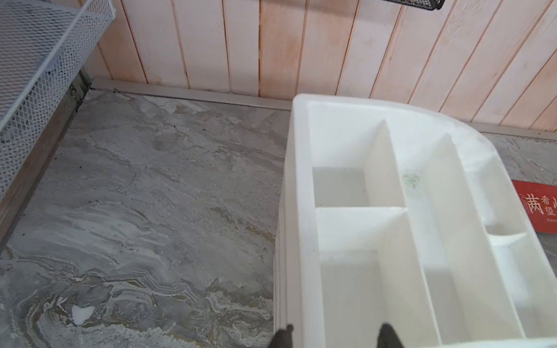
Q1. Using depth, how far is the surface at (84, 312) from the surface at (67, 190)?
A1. 14.9 cm

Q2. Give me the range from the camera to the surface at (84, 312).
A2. 37.5 cm

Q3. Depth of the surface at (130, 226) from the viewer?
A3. 42.4 cm

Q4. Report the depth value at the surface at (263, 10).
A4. 45.4 cm

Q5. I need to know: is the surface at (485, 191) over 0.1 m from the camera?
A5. yes

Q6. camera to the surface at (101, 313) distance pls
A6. 37.5 cm

